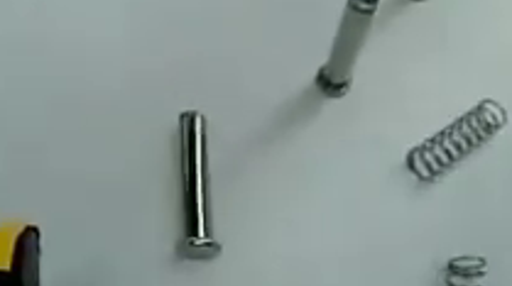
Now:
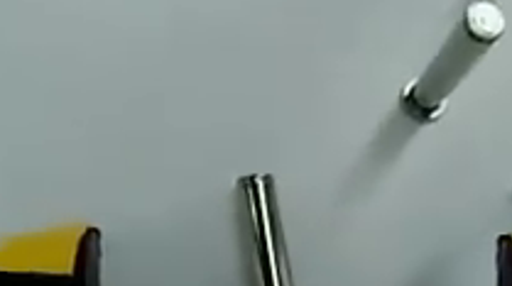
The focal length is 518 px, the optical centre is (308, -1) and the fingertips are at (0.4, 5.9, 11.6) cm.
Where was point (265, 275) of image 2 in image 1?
[191, 182]
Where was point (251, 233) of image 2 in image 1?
[184, 151]
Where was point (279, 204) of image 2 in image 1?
[207, 134]
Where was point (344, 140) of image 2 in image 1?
[262, 101]
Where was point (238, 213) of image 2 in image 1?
[177, 138]
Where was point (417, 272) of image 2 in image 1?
[315, 205]
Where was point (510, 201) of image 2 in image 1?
[402, 163]
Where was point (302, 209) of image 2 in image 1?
[222, 145]
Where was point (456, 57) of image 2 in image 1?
[348, 30]
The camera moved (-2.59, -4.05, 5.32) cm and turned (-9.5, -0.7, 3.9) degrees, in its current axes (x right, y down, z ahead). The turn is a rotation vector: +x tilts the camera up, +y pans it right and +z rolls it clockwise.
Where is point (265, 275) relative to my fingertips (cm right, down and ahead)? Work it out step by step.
In image 1: (191, 182)
Lens distortion: too large to triangulate
Depth by eye ≈ 13.8 cm
Right of the camera ≈ -1.3 cm
Down from the camera ≈ 8.2 cm
Offset = (right, down, depth) − fingertips = (-1.3, 8.2, 13.8) − (0.4, 5.9, 11.6) = (-1.7, 2.3, 2.2) cm
Would the fingertips close on that exact spot? no
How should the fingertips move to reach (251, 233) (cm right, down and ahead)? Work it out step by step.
In image 1: (184, 151)
Lens distortion: noticeable, but triangulation still works here
Corrected for the turn = (184, 151) rotated by (9.5, 0.7, -3.9) degrees = (202, 69)
Shift in y = 69 − 233 = -164 px
Pixels from centre = 69 − (-1) = 70 px
Depth = (focal length × move down − pixels from centre × move ahead) ÷ shift = (518 × (-4.05) − 70 × 5.32) ÷ (-164) = (-2097.9 − 372.4) ÷ (-164) = -2470.3 ÷ (-164) = 15.1 cm
Right of the camera ≈ -1.8 cm
Down from the camera ≈ 7.4 cm
Offset = (right, down, depth) − fingertips = (-1.8, 7.4, 15.1) − (0.4, 5.9, 11.6) = (-2.2, 1.5, 3.5) cm
Would the fingertips close on that exact spot? no
